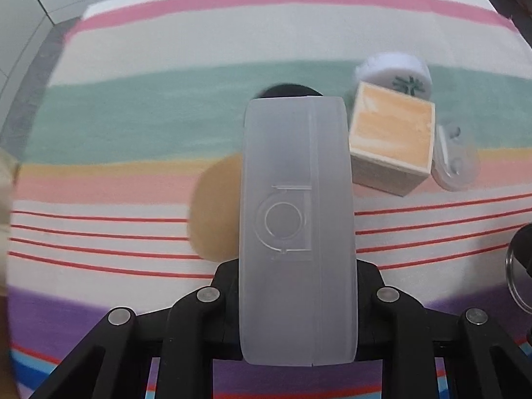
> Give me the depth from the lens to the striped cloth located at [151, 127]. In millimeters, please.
210
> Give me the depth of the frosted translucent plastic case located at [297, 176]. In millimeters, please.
77
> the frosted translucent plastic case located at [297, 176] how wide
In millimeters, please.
29
